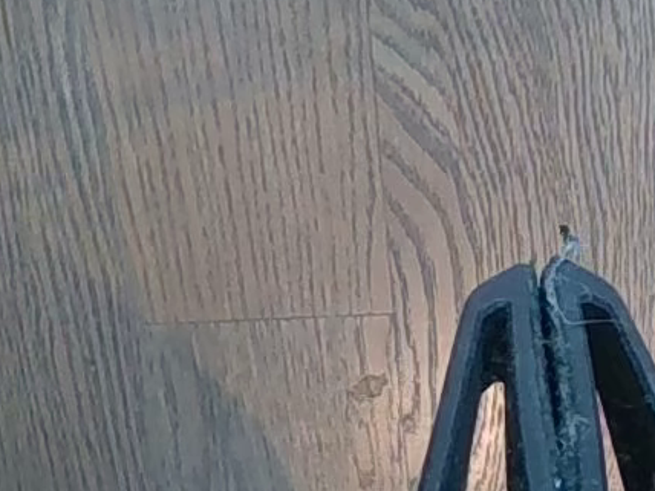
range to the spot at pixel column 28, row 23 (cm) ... 46.6
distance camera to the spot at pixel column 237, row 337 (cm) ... 50.1
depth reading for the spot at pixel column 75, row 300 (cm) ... 50.7
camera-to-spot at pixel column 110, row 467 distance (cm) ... 53.6
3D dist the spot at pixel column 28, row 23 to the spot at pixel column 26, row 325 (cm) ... 14.8
